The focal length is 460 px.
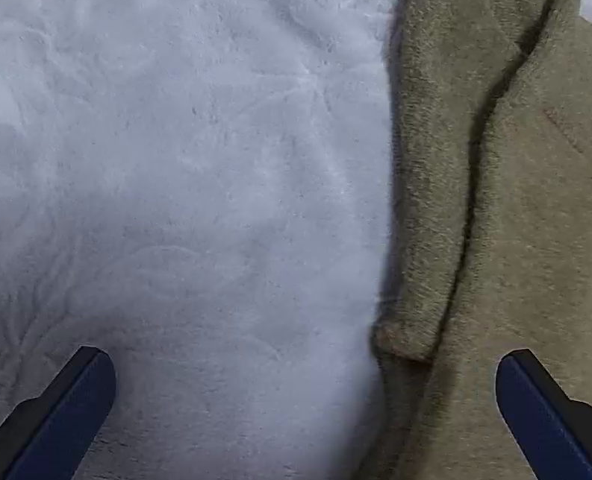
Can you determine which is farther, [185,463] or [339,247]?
[339,247]

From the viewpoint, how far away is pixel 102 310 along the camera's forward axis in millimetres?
119

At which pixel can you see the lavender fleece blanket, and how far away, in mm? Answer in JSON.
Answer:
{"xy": [75, 83], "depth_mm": 121}

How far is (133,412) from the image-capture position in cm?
11.8

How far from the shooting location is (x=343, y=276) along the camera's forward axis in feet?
0.484

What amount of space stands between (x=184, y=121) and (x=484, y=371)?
5.32 inches

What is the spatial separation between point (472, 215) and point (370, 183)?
40 mm

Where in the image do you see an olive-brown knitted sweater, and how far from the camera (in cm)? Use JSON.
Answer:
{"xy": [583, 246], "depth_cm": 18.8}

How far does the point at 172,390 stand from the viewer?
123 mm

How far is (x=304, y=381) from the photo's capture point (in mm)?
138

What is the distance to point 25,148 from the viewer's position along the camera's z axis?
11.5cm

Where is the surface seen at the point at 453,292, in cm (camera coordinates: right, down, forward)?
(5.4, 1.9, 15.2)

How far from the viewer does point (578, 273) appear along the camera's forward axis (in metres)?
0.184

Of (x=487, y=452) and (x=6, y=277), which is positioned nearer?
(x=6, y=277)

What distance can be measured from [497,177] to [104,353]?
0.487ft

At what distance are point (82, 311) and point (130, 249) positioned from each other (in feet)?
0.074

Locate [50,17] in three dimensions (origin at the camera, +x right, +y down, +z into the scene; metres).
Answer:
(-0.078, -0.069, 0.117)

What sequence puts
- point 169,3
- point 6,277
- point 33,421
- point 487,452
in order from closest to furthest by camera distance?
point 33,421 → point 6,277 → point 169,3 → point 487,452

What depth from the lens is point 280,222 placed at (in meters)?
0.141
